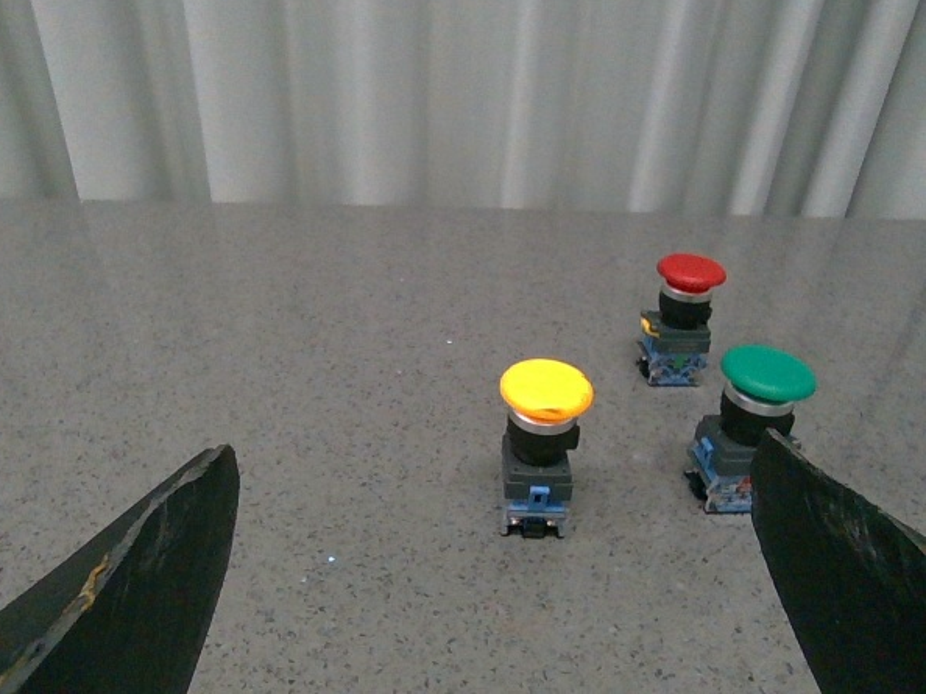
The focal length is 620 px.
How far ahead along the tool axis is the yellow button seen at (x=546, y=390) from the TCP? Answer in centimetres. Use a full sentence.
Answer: Only counting the approach direction, the yellow button seen at (x=546, y=390) is forward of the fingertip plane by 13.2 cm.
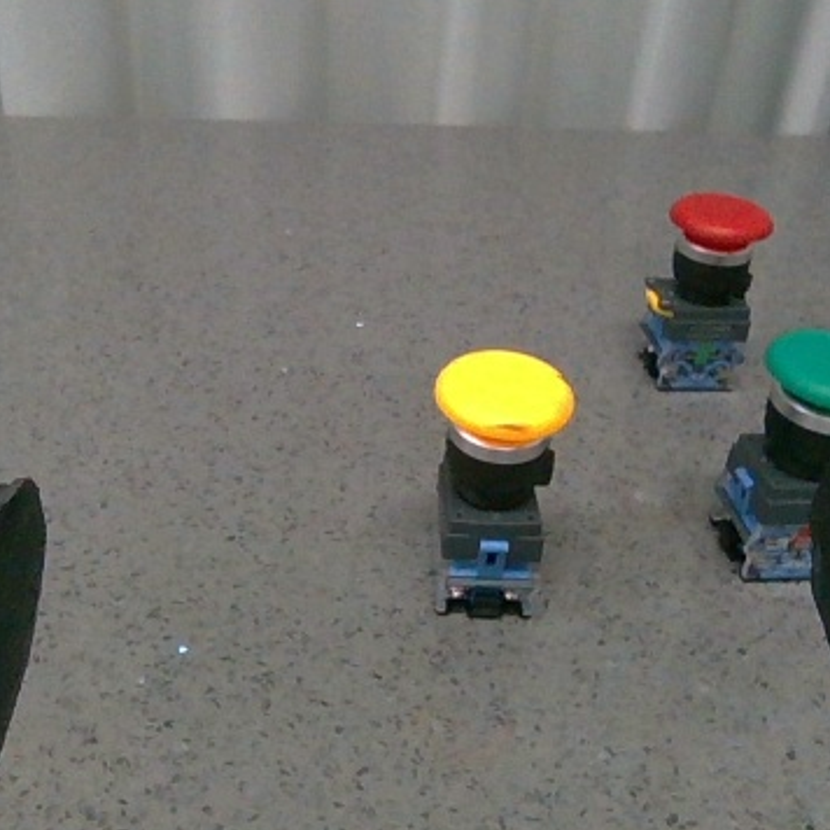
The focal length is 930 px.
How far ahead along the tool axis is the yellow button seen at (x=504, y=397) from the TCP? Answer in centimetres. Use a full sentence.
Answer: Only counting the approach direction, the yellow button seen at (x=504, y=397) is forward of the fingertip plane by 13.2 cm.
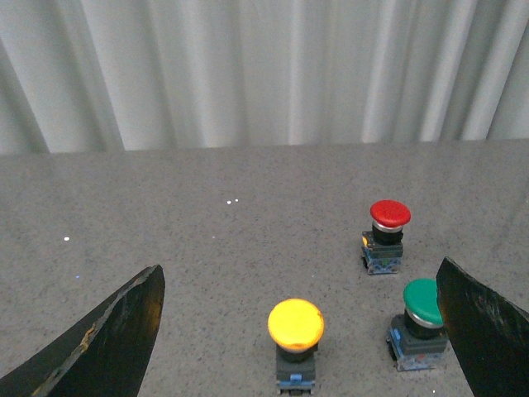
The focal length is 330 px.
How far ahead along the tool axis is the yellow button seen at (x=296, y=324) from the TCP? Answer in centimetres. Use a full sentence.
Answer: Only counting the approach direction, the yellow button seen at (x=296, y=324) is forward of the fingertip plane by 7.6 cm.
